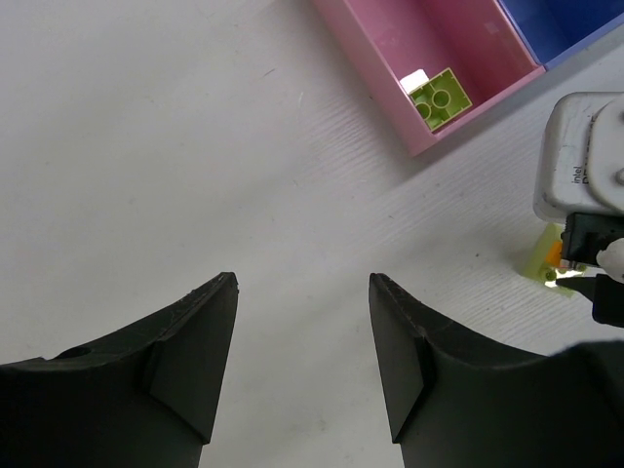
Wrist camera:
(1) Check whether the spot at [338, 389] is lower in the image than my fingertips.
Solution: Yes.
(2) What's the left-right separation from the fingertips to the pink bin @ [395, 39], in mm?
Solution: Something like 68 millimetres right.
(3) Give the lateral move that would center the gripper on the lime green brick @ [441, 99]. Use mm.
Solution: My estimate is 97 millimetres right.
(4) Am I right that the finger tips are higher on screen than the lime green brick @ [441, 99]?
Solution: No.
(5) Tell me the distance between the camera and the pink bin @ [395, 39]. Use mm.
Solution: Somewhere near 287 millimetres.
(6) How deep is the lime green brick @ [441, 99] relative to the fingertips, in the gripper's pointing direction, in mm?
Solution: Roughly 168 millimetres ahead of the tips.
